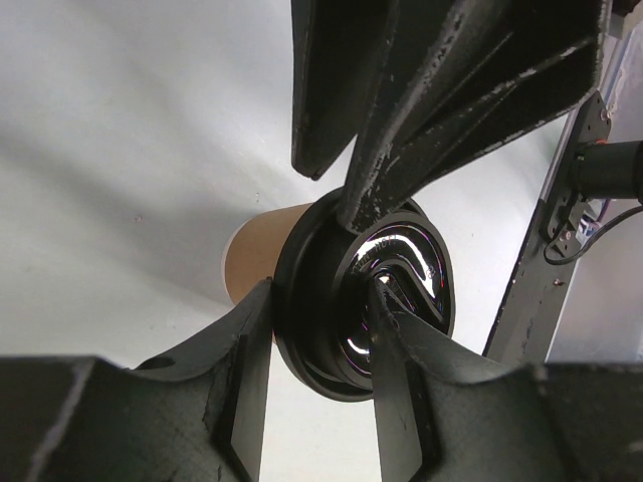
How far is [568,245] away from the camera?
0.46m

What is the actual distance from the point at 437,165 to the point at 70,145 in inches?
6.18

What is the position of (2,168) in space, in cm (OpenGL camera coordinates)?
(-13.2, 3.1, -15.9)

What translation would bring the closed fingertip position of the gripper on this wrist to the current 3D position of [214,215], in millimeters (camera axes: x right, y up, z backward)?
(-58, 33, -64)

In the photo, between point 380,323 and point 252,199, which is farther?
point 252,199

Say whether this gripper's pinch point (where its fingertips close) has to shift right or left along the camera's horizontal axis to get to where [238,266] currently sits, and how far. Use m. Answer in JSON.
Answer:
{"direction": "left", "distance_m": 0.040}

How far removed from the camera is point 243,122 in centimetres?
21.9

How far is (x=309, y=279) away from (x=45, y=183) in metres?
0.13

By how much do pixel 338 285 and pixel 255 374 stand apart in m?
0.04

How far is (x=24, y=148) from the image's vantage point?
16.2 centimetres

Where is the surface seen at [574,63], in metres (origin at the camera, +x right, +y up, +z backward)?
(0.067, 0.048, -0.104)

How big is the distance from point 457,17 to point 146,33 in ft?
0.55

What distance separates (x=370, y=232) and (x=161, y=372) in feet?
0.28

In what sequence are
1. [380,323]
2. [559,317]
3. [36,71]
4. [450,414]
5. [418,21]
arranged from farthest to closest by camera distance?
[559,317] > [36,71] > [380,323] > [418,21] > [450,414]

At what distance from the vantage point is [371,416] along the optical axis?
30.0 centimetres

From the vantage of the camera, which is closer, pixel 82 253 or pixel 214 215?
pixel 82 253

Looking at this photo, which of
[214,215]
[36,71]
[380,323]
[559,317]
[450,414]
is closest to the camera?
[450,414]

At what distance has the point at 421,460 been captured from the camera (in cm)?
6.9

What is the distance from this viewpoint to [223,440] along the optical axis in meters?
0.07

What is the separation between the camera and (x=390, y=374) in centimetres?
9.5

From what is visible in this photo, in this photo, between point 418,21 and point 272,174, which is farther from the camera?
point 272,174

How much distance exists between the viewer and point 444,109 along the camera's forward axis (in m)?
0.10

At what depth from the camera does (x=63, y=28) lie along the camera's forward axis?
0.17 m

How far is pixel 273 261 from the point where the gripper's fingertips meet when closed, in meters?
0.02

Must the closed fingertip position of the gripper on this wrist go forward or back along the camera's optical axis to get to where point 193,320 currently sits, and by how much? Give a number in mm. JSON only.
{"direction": "forward", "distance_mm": 62}

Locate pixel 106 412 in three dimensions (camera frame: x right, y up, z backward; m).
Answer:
(-0.022, -0.017, -0.040)

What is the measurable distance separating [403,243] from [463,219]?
8.64 inches
